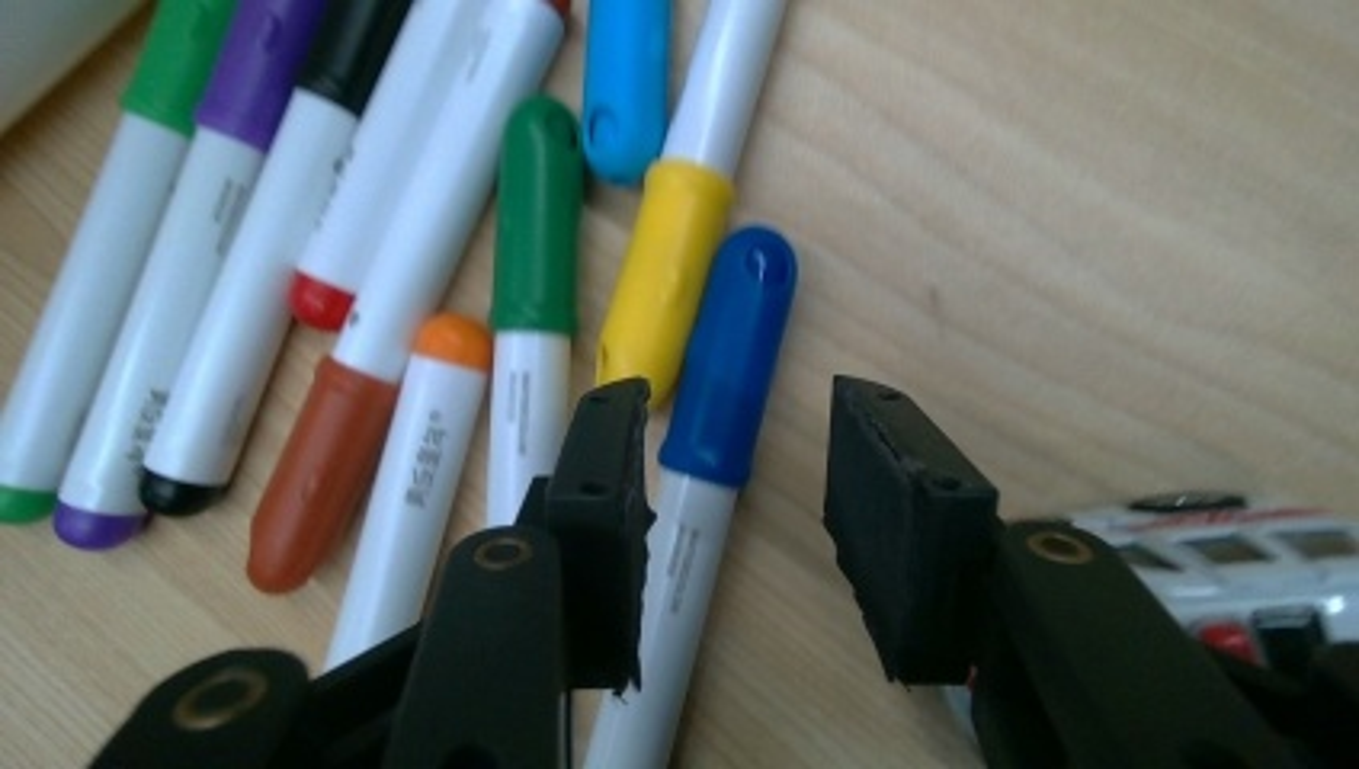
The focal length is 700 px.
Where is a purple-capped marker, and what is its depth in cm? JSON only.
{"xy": [100, 514], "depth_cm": 13.8}
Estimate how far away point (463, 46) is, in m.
0.135
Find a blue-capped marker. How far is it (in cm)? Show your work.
Location: (751, 280)
Edge pixels: (660, 493), (731, 511)
Apparent span = √((731 - 660)² + (511 - 493)²) = 73 px
True span ≈ 1.3 cm
Distance = focal length · true span / apparent span = 700 · 1.3 / 73 = 12.5 cm
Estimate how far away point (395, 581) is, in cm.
12.8
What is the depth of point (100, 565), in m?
0.150
